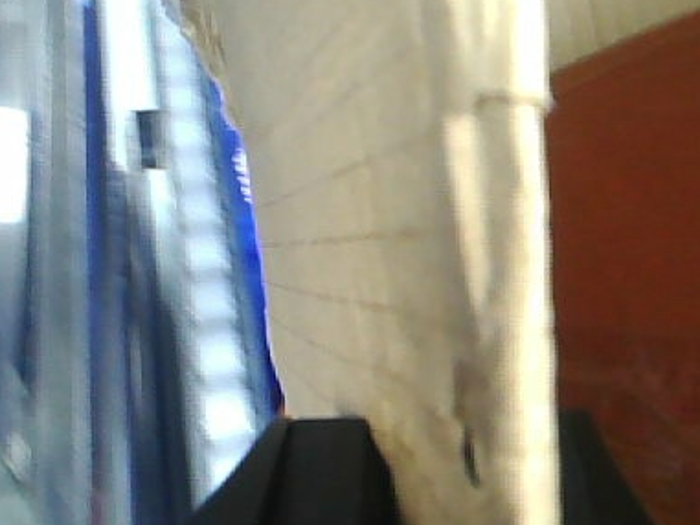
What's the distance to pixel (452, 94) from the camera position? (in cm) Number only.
7.5
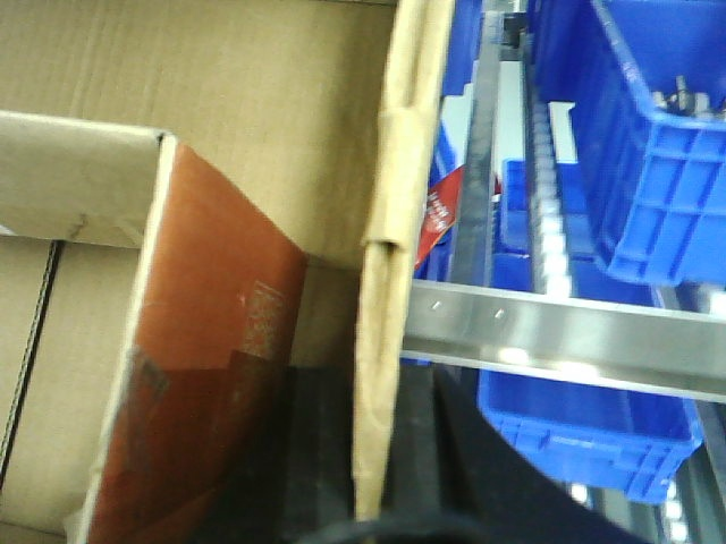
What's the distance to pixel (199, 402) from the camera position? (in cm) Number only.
11.5
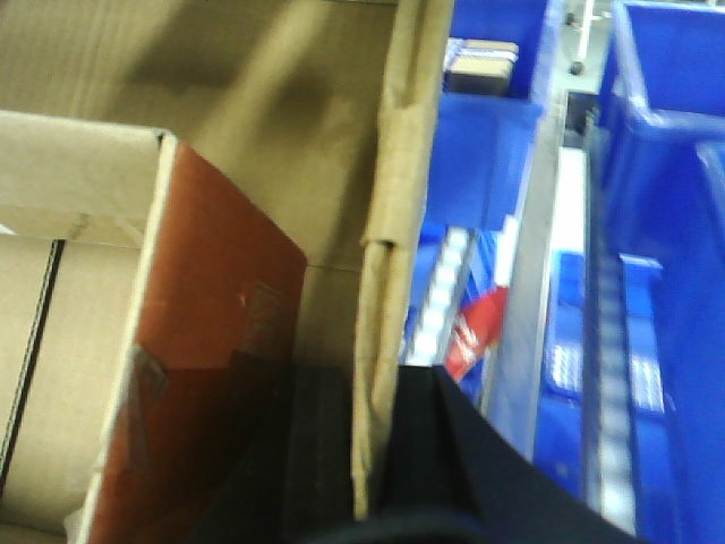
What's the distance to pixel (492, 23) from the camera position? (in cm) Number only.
82.9
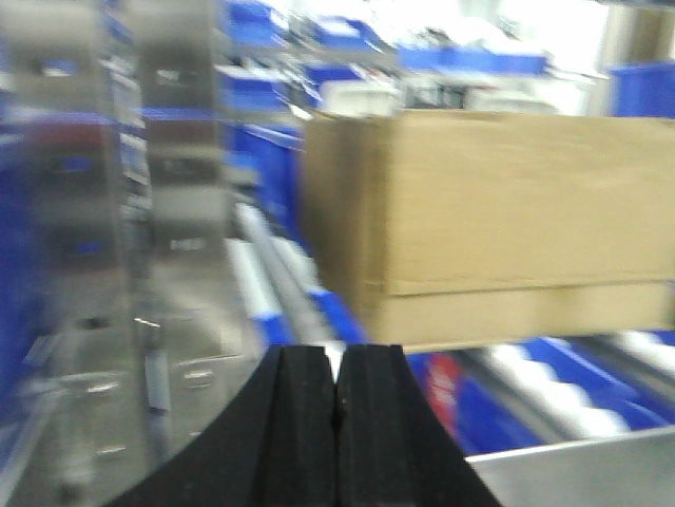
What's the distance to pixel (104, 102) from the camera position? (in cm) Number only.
27.3
